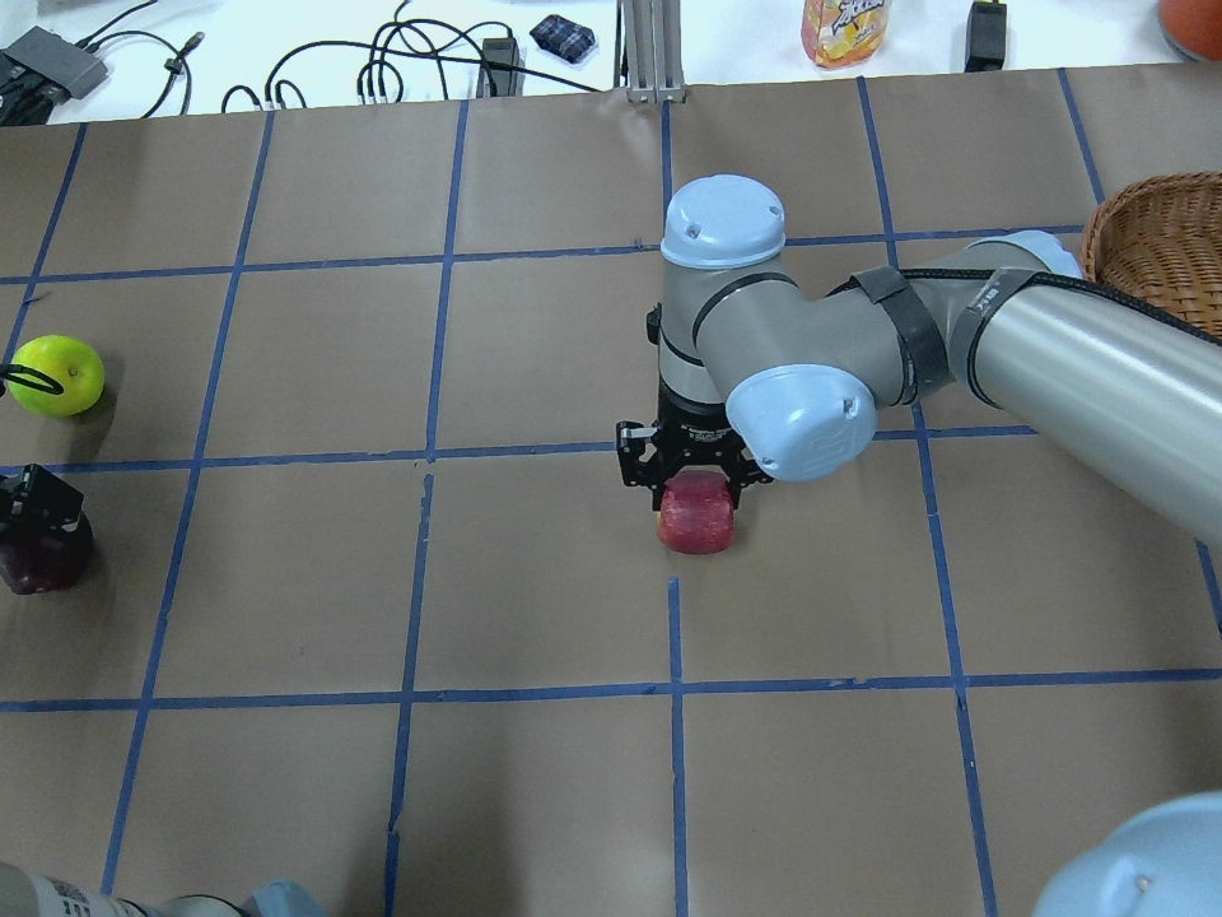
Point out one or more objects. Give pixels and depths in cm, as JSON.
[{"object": "black power adapter", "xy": [985, 23], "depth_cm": 117.4}, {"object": "small dark blue pouch", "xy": [570, 41], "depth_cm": 120.3}, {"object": "grey usb hub", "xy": [65, 64], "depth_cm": 122.7}, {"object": "aluminium frame post", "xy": [651, 29], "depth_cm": 97.3}, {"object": "yellow juice bottle", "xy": [835, 33], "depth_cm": 114.3}]
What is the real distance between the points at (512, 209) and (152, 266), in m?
0.415
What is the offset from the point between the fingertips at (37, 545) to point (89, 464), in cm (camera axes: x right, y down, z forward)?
-0.3, -7.5, 8.2
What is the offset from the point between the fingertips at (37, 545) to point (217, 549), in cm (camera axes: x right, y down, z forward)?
14.9, 0.7, 3.7
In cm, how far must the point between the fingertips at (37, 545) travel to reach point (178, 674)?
18.2
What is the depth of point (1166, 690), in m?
0.766
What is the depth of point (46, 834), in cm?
76.3
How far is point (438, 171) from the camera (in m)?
1.045
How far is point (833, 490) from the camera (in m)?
0.855
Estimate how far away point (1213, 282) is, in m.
0.904
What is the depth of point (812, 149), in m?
1.030
